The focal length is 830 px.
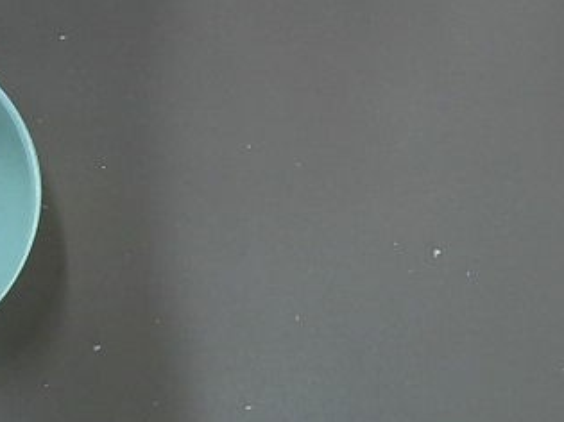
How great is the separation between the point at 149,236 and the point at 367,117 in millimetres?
117

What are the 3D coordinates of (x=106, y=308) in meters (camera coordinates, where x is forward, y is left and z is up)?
(0.395, 0.084, -0.047)

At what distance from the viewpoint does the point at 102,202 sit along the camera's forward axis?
1.279ft

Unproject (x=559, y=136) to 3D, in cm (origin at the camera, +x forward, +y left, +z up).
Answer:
(39.3, -12.7, 3.5)

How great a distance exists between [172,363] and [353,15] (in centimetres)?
18.6

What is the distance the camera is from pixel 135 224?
15.41 inches

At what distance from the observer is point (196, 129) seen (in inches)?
15.25

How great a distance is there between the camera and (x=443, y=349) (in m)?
0.402

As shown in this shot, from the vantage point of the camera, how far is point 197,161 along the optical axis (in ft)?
1.276

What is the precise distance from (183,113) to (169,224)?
0.175 feet

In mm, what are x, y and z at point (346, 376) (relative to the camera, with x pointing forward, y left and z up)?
(402, -30, -78)

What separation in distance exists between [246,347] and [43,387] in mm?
100

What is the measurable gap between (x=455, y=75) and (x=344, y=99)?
5.2cm

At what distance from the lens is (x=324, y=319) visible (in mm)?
398

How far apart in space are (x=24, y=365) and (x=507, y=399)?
230 millimetres

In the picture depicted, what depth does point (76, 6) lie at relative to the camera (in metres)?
0.380

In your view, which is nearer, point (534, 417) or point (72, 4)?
point (72, 4)

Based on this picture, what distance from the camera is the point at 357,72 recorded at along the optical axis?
387mm

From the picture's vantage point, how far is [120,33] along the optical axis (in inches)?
15.03
